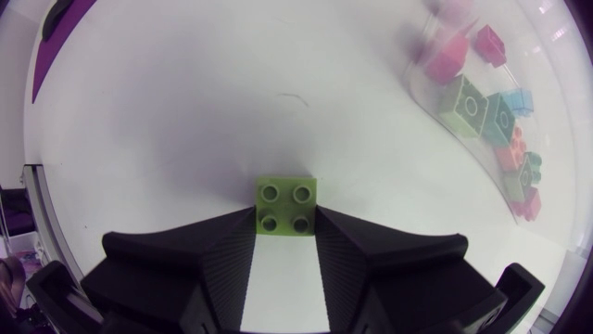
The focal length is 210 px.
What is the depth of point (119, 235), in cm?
4.1
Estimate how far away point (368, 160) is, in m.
0.124
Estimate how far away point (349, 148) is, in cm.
12.5
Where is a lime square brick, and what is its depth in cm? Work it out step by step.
Position in the image: (287, 194)
Endpoints: (256, 205), (315, 207)
Span in pixels = √((315 − 256)² + (207 − 205)²) = 59 px
Physical span ≈ 3.0 cm
Distance from the camera = focal length × physical span ÷ span in pixels = 210 × 3.0 ÷ 59 = 10.7 cm
